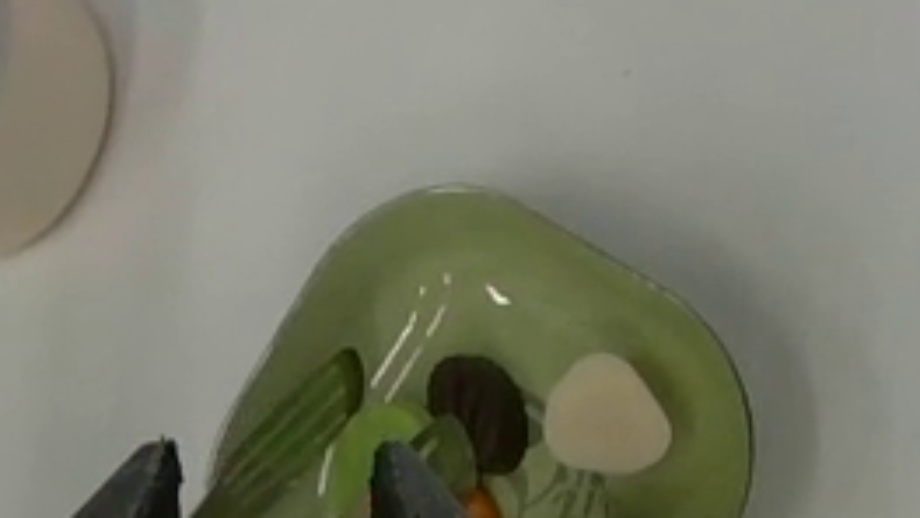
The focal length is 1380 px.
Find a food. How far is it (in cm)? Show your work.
Position in the image: (606, 425)
Opposite edges: (568, 375), (635, 469)
Size in pixels = sqrt((635 - 568)^2 + (469 - 375)^2) = 115 px
Physical size: about 3.0 cm
Distance = focal length * physical size / size in pixels = 1380 * 3.0 / 115 = 36.0 cm
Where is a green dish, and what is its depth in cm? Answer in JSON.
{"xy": [446, 274], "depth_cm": 40.0}
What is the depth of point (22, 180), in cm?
48.3
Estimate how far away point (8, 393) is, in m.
0.512
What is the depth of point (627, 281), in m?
0.355
